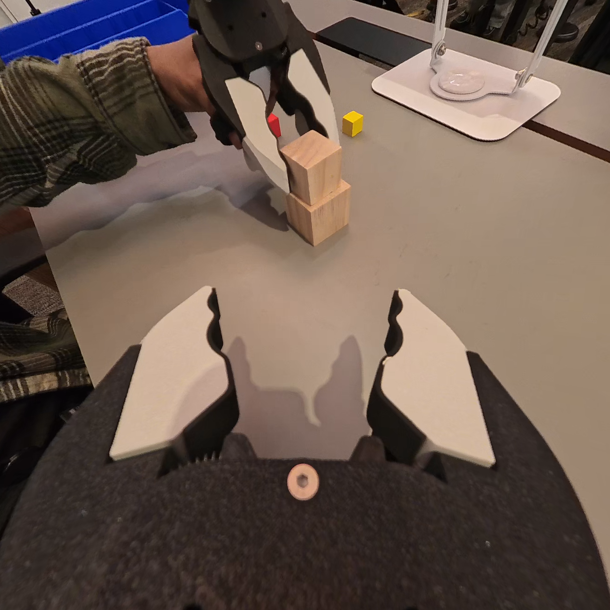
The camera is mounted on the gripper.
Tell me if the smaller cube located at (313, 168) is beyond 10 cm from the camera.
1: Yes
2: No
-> 1: Yes
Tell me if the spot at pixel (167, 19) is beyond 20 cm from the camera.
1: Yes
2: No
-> 1: Yes
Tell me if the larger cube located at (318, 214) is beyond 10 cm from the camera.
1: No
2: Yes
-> 2: Yes
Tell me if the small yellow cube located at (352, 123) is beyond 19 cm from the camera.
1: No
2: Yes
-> 2: Yes
